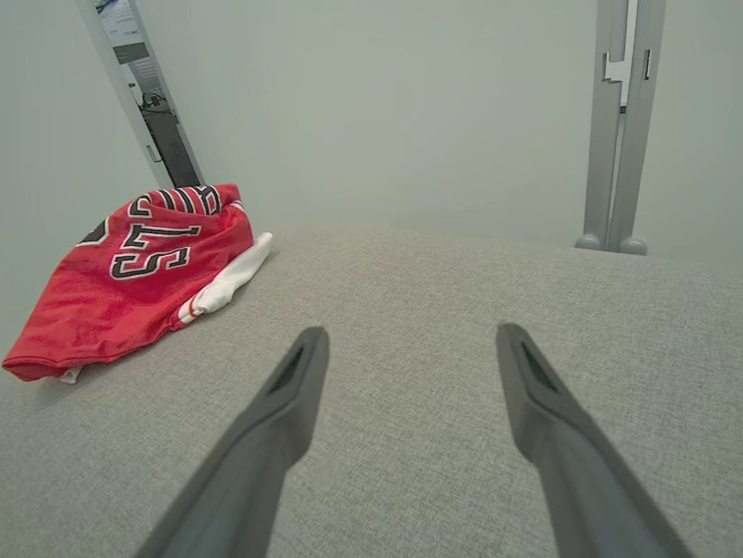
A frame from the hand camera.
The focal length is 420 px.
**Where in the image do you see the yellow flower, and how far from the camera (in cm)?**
I can't tell, because I don't see any yellow flower.

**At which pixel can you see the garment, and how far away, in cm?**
(125, 272), 37.0 centimeters

